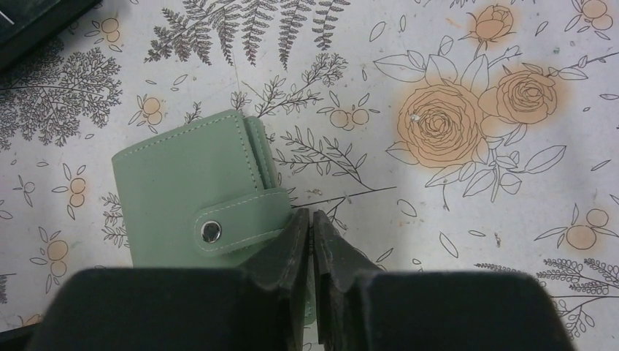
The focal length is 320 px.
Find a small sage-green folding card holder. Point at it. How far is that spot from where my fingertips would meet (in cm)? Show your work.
Where the fingertips would meet: pixel (310, 218), depth ≈ 14.9 cm
Small sage-green folding card holder: pixel (186, 194), depth ≈ 14.4 cm
Forward = object depth - fingertip depth = 14.4 - 14.9 = -0.5 cm
Right of the fingertips ≈ -5.7 cm
Down from the fingertips ≈ -1.1 cm
Total distance = sqrt(forward^2 + right^2 + down^2) = sqrt((-0.5)^2 + (-5.7)^2 + (-1.1)^2) = 5.8 cm
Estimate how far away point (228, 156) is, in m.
0.145
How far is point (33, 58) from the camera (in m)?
0.190
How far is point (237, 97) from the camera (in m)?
0.167
